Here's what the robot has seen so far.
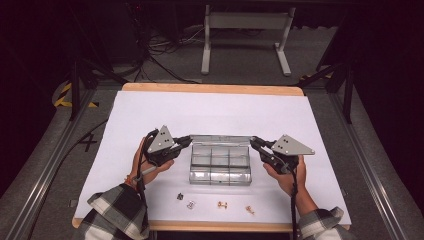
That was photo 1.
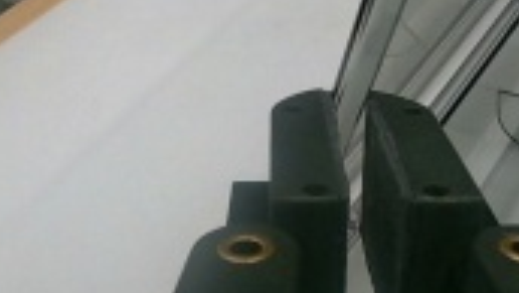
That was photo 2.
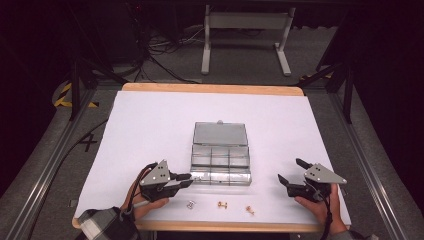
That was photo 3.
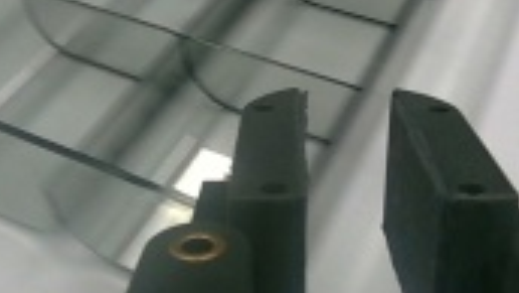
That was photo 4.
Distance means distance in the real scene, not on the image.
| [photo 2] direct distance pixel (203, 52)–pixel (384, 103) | 247 mm |
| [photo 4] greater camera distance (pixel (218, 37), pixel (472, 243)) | pixel (218, 37) |
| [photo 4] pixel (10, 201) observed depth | 169 mm |
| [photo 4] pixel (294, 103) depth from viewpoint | 103 mm |
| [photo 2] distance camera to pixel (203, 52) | 341 mm |
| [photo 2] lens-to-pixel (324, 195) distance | 81 mm |
